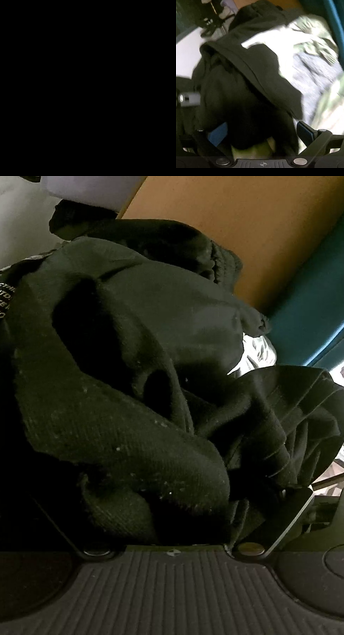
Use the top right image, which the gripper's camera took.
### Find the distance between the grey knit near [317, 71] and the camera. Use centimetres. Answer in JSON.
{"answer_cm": 22.1}

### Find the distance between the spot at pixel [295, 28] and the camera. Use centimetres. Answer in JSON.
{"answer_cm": 25.3}

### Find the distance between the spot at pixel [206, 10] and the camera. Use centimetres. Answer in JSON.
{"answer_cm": 127.0}

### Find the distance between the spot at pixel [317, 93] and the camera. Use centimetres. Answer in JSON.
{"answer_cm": 21.3}

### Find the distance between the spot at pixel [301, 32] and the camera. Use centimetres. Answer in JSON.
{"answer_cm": 24.9}

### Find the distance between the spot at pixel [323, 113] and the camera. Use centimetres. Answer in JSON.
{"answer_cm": 18.7}

